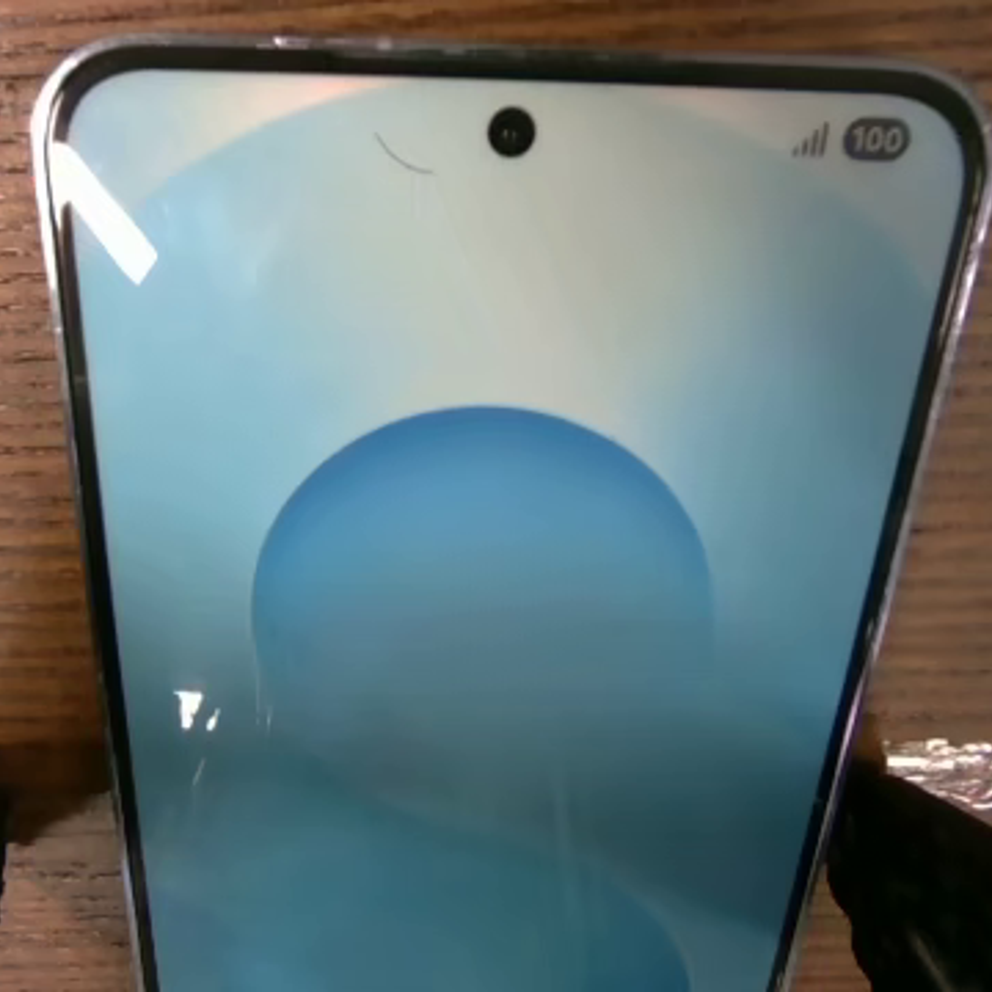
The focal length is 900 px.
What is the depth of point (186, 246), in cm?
7.0
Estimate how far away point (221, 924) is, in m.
0.095
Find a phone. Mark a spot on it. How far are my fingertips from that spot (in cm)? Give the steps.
Where the fingertips would meet: pixel (425, 814), depth ~ 9.5 cm
Phone: pixel (508, 307), depth ~ 7.1 cm
Ahead = object depth - fingertip depth = 7.1 - 9.5 = -2.4 cm
Right of the fingertips ~ 0.7 cm
Down from the fingertips ~ -4.9 cm
Total distance = sqrt(ahead**2 + right**2 + down**2) = sqrt((-2.4)**2 + 0.7**2 + (-4.9)**2) = 5.5 cm
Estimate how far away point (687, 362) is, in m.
0.073
